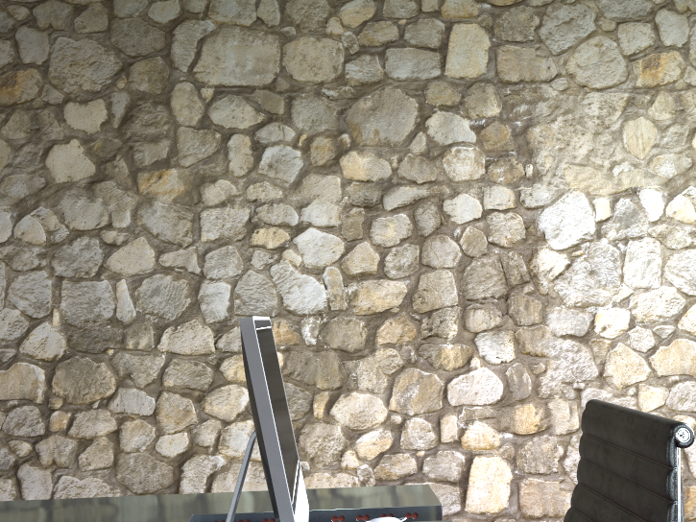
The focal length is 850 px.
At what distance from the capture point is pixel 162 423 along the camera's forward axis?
3191 mm

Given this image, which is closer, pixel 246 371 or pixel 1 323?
pixel 246 371

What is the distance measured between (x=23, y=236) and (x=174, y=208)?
0.58 meters

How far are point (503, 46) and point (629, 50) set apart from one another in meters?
0.50

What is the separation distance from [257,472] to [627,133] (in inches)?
75.9

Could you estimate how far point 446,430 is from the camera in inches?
127

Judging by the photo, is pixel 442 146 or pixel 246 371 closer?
pixel 246 371

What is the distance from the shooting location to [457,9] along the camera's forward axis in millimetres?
3335

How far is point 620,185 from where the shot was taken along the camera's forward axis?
131 inches

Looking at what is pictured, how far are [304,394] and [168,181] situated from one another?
96 cm

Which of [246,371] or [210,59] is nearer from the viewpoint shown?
[246,371]

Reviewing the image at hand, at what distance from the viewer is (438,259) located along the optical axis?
3.27 meters

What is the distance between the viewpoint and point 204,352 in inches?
127

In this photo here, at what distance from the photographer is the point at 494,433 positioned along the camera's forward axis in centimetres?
322

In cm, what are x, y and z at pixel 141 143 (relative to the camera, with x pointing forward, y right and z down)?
(325, -79, -45)

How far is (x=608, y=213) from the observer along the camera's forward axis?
3.31 meters

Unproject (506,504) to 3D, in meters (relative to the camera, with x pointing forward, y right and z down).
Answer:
(3.22, 0.60, 0.92)

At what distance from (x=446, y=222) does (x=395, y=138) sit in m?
0.38

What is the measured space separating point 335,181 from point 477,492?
4.24ft

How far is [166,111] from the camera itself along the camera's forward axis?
3269 mm

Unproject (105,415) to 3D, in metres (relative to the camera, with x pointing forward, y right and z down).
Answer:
(3.18, -0.91, 0.58)
